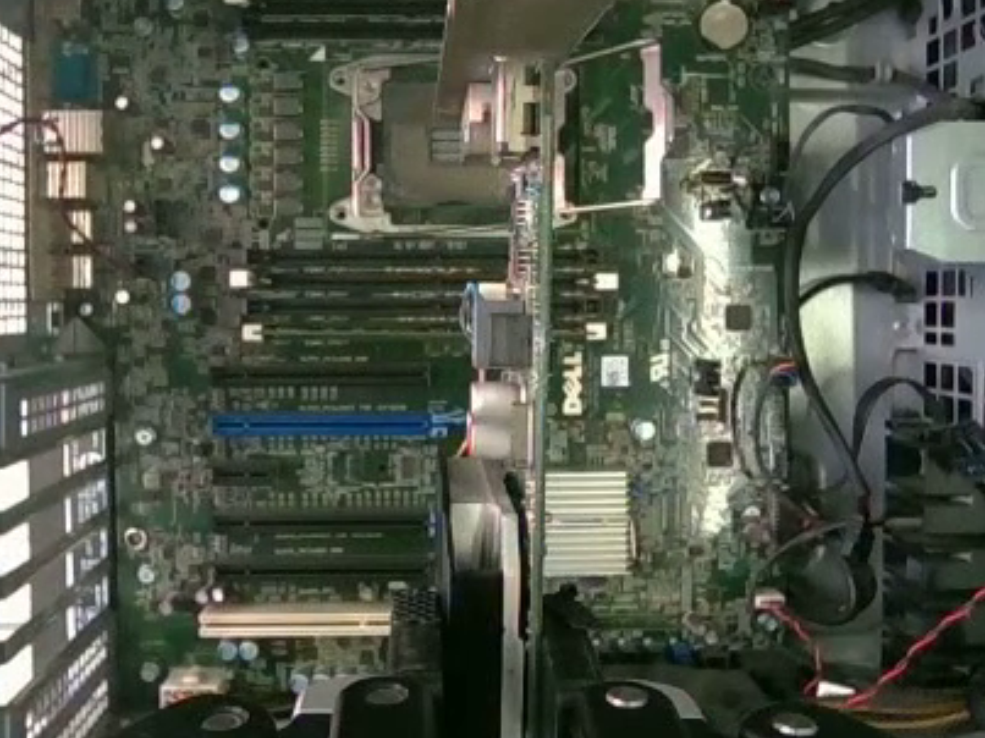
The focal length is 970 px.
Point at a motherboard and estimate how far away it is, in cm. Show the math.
Pixel: (296, 255)
Edges: (86, 318), (778, 318)
Apparent size = 778 − 86 = 692 px
Physical size ≈ 29.1 cm
Distance from the camera = focal length × physical size / apparent size = 970 × 29.1 / 692 = 40.8 cm
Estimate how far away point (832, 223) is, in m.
0.419
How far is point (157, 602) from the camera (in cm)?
40.5
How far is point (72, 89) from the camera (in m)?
0.388
